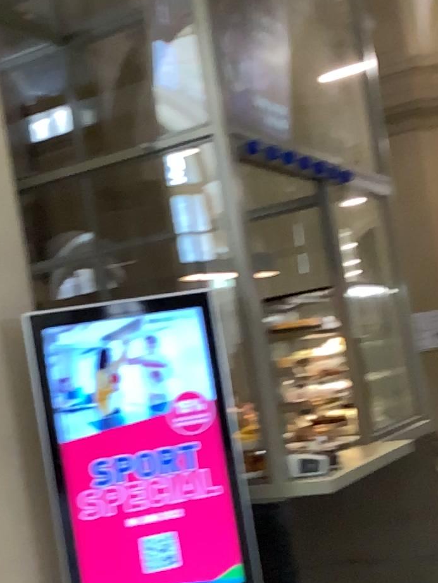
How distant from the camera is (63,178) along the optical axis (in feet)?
15.4

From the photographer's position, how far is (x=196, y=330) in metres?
3.95

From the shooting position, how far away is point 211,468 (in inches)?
153

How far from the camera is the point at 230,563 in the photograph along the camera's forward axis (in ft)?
12.7

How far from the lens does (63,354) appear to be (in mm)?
3774

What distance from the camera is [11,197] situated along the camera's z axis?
4081 mm

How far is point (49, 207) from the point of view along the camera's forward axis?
491 centimetres

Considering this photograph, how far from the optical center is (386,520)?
4.79 m

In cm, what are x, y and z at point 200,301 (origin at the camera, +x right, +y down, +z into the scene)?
(-7, 4, 401)

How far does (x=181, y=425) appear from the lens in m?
3.87
